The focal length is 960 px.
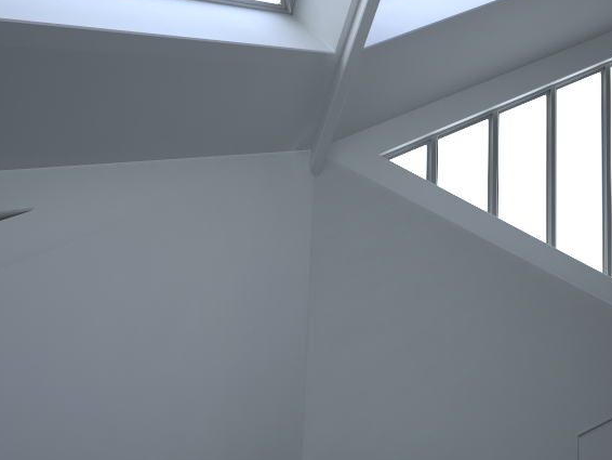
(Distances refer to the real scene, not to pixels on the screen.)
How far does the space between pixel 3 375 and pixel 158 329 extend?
8.50 ft

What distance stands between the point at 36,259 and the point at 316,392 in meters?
6.17

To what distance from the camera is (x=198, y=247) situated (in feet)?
45.3

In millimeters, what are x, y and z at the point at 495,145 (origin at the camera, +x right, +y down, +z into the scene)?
(3660, -1630, 18365)

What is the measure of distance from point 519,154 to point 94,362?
1002 centimetres

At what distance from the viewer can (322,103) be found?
15.8 meters

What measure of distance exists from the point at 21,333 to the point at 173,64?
148 inches

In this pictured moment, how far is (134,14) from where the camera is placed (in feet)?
38.5

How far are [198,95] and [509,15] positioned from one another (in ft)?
21.3

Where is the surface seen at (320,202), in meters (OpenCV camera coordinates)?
(0.26, -0.46, 16.62)

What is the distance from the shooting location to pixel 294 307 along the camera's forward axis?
1584 cm

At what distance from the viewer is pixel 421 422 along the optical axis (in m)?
16.4

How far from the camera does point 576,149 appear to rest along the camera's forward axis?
1901 cm

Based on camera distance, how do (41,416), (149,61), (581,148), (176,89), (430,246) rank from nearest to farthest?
1. (41,416)
2. (149,61)
3. (176,89)
4. (430,246)
5. (581,148)

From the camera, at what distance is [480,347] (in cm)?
1694

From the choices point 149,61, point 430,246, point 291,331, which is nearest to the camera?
point 149,61

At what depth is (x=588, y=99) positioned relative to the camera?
760 inches

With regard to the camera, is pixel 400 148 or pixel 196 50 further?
pixel 400 148

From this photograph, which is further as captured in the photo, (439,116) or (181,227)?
(439,116)

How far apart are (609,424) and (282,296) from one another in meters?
6.81

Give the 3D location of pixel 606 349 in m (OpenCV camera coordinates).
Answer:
(5.68, 2.24, 17.66)

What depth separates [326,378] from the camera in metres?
16.1

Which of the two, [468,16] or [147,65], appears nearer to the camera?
[147,65]
